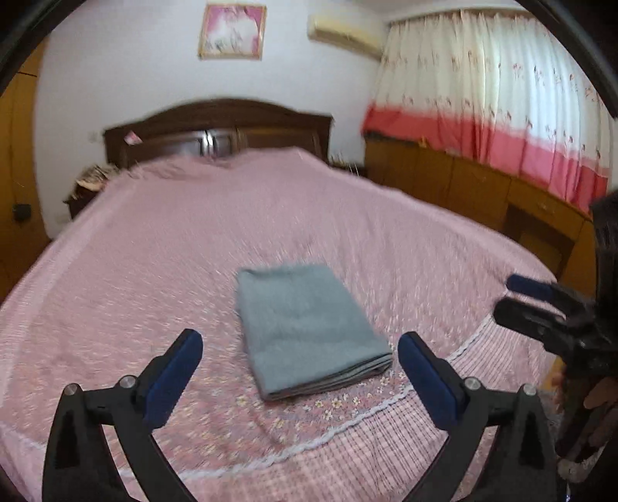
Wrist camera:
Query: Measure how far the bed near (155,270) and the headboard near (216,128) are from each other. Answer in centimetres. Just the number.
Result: 194.2
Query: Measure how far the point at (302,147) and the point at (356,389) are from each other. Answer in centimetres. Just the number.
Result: 230.9
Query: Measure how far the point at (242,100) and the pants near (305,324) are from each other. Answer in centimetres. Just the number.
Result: 222.8
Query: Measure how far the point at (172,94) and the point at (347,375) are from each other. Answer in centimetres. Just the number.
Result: 241.7
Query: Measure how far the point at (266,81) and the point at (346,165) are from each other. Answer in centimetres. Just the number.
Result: 117.7
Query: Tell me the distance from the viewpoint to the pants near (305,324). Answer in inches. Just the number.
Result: 11.6
